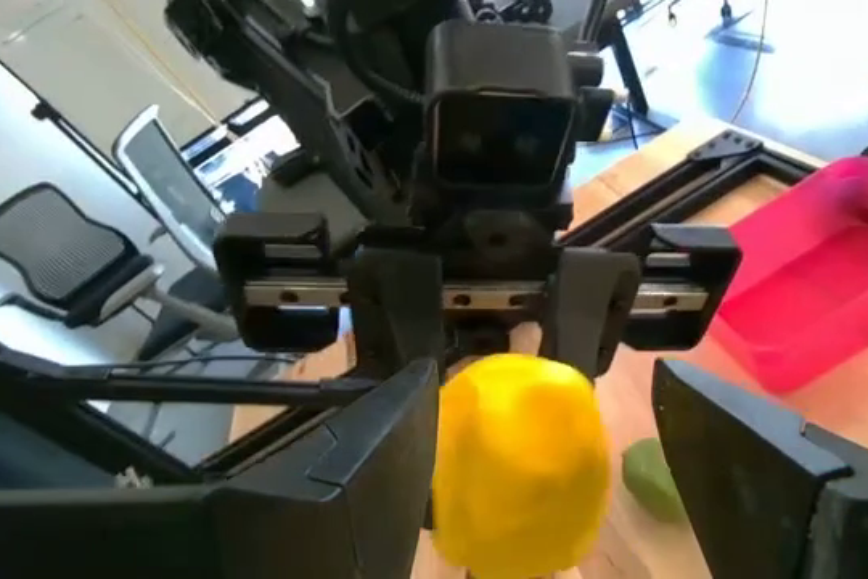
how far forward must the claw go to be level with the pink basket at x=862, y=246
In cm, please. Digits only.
33.2
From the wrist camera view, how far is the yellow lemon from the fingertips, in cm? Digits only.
1.9
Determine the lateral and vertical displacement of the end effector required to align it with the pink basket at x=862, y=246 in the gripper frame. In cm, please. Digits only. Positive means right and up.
29.3, -6.4
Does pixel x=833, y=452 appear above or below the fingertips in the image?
below
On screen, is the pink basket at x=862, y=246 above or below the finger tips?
above
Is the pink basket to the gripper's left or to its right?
right
